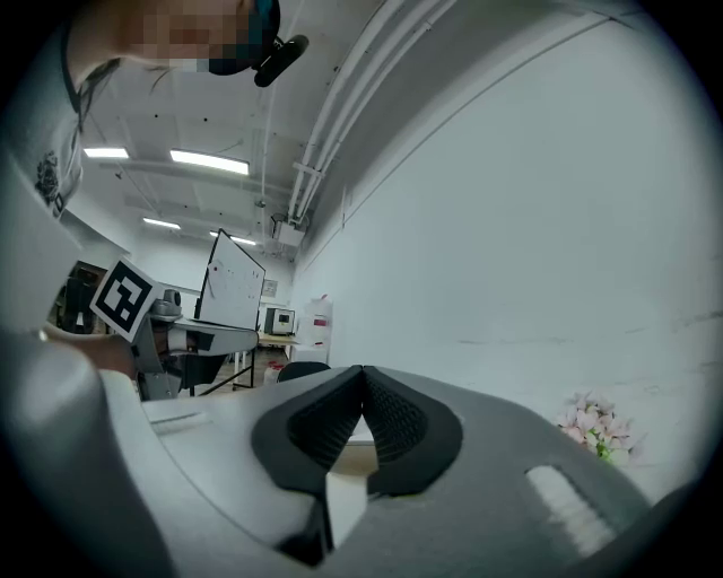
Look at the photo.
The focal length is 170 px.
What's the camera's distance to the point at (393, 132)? roughly 115 centimeters
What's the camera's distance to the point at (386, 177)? roughly 111 centimeters
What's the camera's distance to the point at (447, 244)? roughly 61 centimeters
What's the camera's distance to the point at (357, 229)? roughly 138 centimeters
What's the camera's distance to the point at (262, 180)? roughly 201 centimeters
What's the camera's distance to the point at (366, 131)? roughly 169 centimeters
